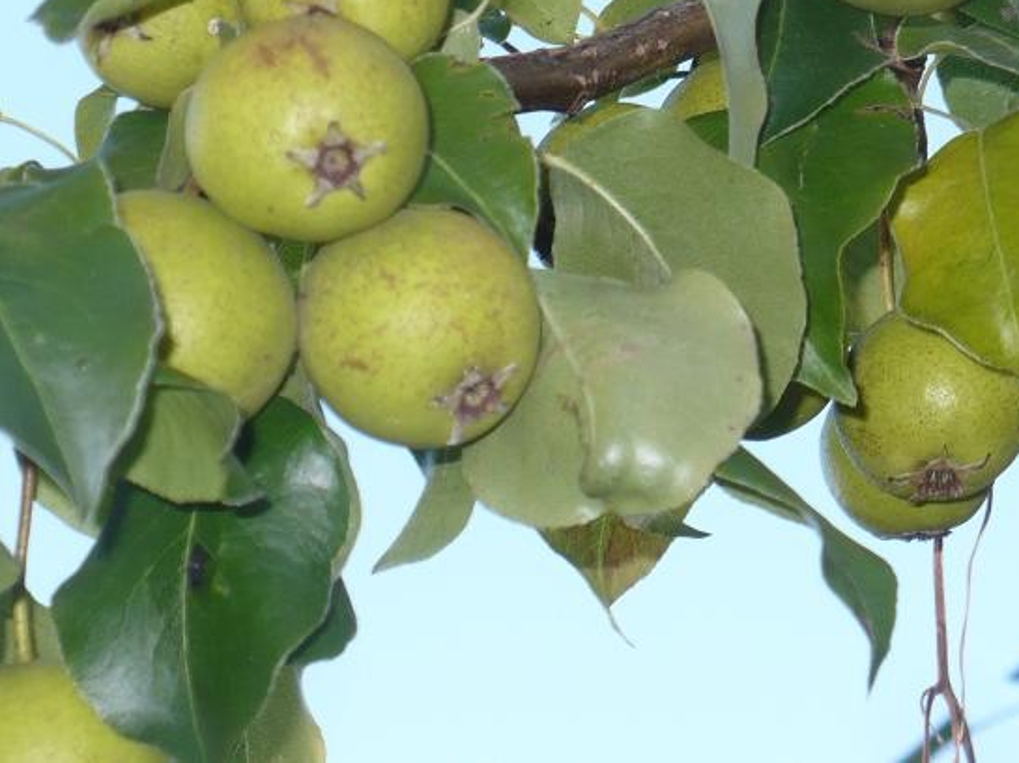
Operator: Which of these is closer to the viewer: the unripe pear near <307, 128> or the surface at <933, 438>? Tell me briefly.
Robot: The unripe pear near <307, 128> is nearer.
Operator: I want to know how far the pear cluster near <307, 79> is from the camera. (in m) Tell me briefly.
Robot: That's 0.498 meters.
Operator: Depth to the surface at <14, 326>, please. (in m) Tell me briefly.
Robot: Maybe 0.462 meters.
